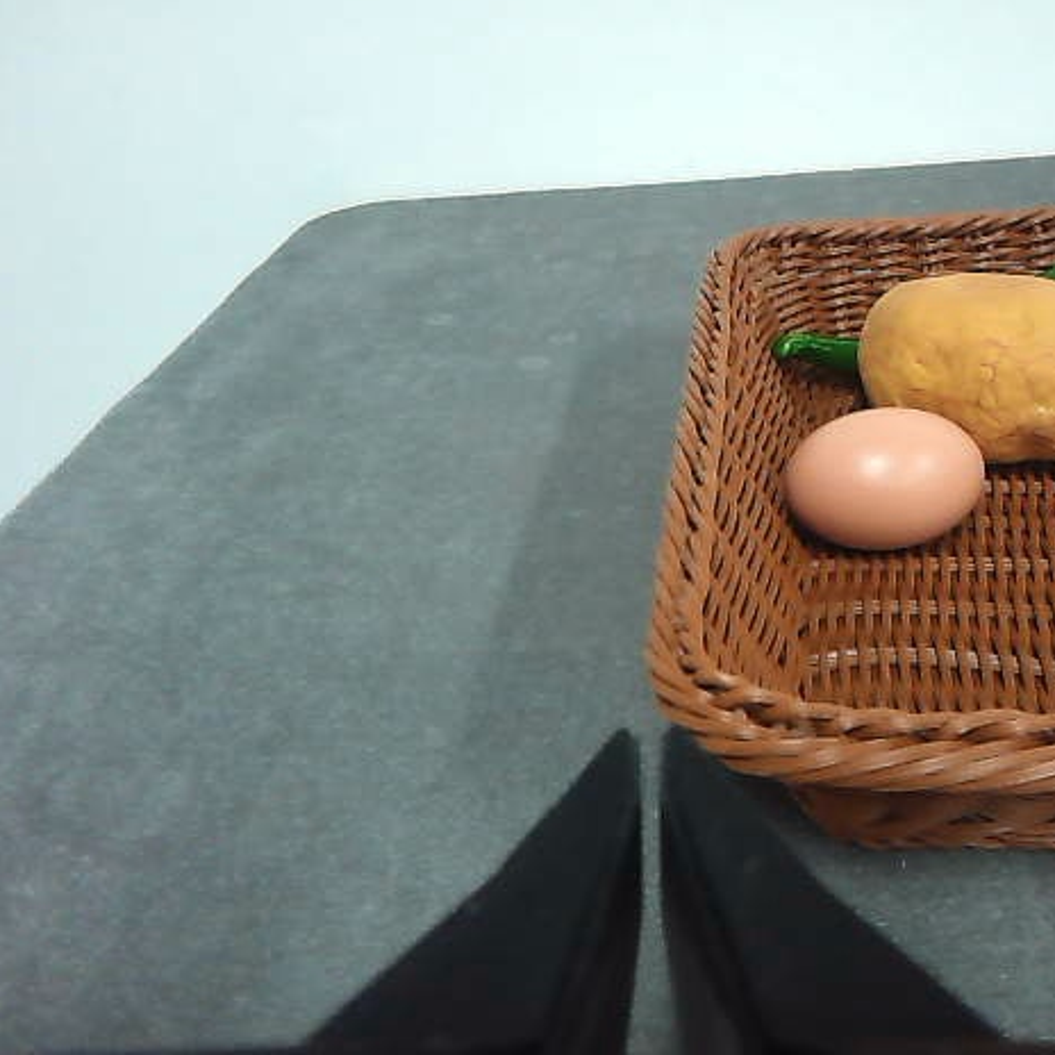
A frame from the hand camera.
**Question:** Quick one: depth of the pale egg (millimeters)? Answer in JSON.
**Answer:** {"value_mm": 301}

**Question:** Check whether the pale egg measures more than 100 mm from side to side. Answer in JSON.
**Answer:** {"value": false}

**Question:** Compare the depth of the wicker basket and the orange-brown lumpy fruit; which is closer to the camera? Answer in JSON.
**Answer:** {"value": "wicker basket"}

